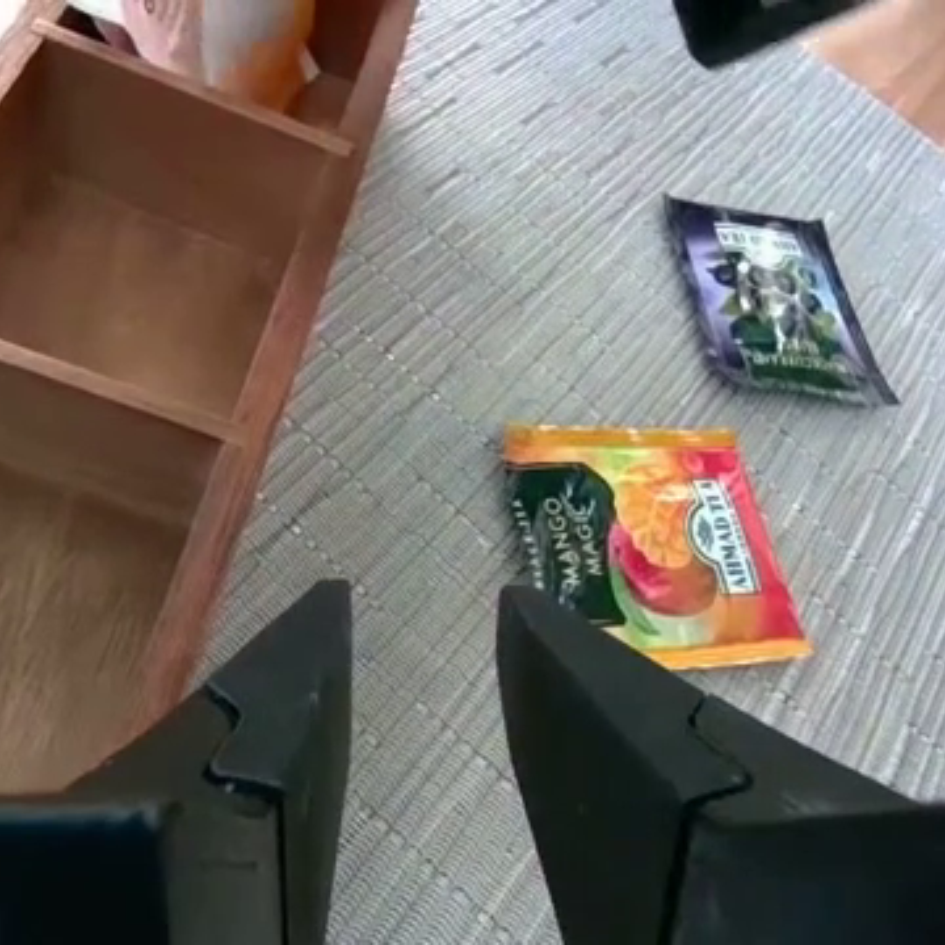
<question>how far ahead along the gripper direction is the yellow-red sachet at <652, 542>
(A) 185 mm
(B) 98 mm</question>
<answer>B</answer>
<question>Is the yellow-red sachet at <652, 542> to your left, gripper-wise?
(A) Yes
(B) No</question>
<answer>B</answer>
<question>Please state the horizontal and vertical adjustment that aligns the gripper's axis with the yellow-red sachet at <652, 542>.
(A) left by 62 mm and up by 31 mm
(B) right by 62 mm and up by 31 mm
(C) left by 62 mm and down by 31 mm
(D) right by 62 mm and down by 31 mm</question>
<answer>D</answer>
